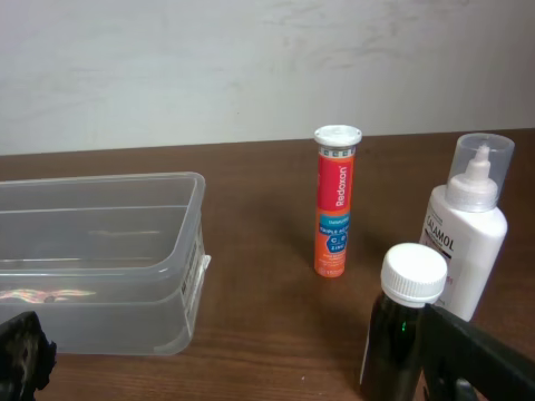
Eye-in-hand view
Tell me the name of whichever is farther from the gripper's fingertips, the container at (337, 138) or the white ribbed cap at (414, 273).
container

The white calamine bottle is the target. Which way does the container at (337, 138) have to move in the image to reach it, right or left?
right

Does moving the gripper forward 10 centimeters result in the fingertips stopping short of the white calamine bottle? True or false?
True.

